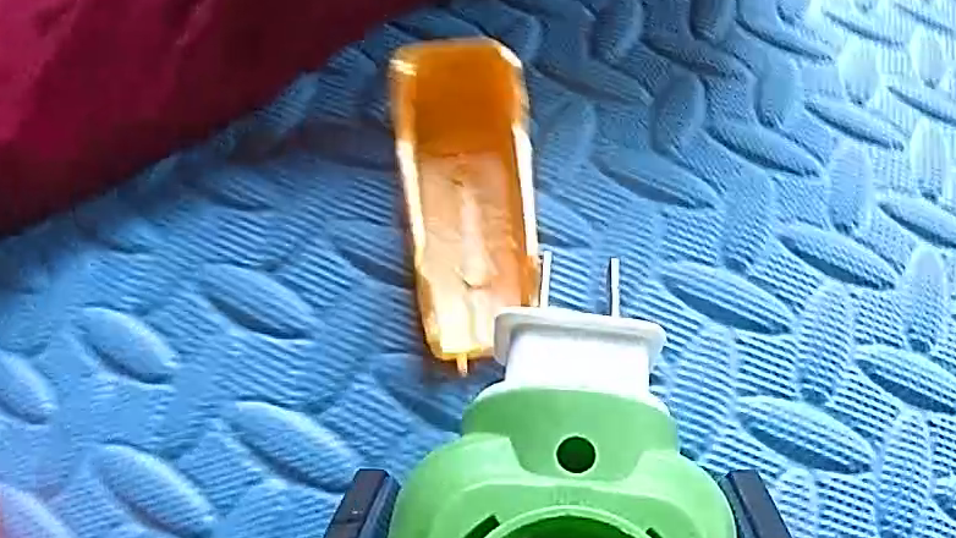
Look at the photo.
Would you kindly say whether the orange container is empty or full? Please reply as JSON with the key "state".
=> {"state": "empty"}
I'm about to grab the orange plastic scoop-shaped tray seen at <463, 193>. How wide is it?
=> That'd be about 2.7 centimeters.
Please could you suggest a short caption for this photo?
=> Gripper near an orange tray on a blue mat
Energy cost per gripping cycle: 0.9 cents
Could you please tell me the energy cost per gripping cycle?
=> 0.9 cents
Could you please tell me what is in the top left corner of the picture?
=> Dark red fabric
